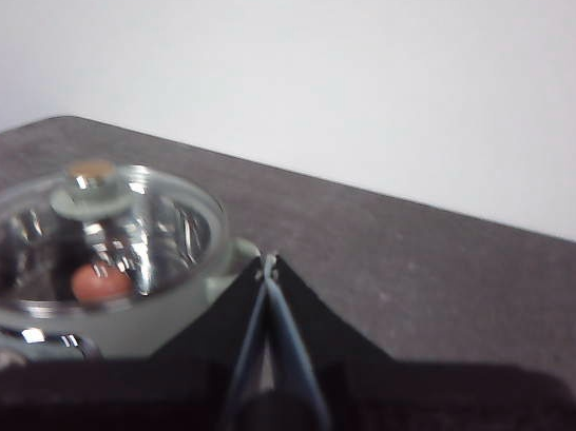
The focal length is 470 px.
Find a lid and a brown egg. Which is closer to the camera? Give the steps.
Lid: at (148, 243), depth ≈ 52.2 cm
Brown egg: at (96, 282), depth ≈ 44.4 cm
Compare the depths: 44.4 < 52.2
Closer: brown egg
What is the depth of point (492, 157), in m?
0.726
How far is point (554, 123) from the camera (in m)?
0.670
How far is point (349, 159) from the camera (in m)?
0.832
